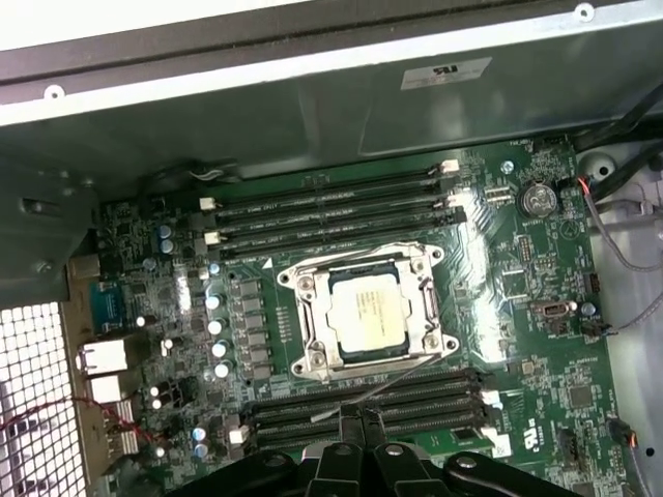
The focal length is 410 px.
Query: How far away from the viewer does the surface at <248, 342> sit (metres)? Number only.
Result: 0.250
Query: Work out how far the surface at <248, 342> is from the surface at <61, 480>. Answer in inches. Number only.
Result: 4.4
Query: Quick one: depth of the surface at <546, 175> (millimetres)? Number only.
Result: 253
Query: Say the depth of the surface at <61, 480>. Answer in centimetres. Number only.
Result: 19.7
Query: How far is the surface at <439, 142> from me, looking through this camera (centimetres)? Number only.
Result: 24.2
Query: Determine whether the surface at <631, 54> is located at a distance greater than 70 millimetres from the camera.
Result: yes
